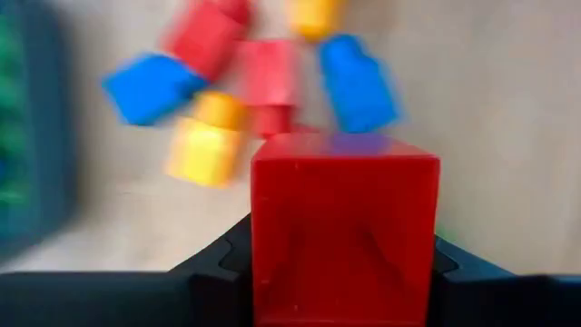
If you average the pixel positions of the long red block near x=269, y=55 and the blue block near x=152, y=86, is the result to the left or right of the blue block near x=152, y=86?
right
If we keep only the pixel columns to the left of the blue block near x=152, y=86's center, is the long red block near x=269, y=55's center kept?
no
